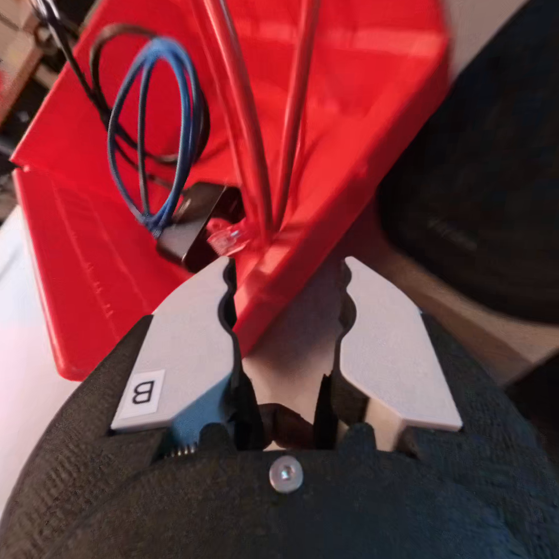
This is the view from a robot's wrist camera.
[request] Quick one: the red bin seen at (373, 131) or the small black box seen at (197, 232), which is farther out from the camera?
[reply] the small black box
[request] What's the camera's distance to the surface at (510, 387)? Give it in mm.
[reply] 117 mm
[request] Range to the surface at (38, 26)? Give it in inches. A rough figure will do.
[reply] 47 in
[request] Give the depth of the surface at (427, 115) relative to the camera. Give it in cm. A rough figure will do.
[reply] 14 cm
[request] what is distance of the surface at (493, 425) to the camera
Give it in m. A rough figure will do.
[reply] 0.06 m
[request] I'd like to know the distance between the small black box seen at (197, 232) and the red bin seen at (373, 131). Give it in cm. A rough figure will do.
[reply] 14 cm
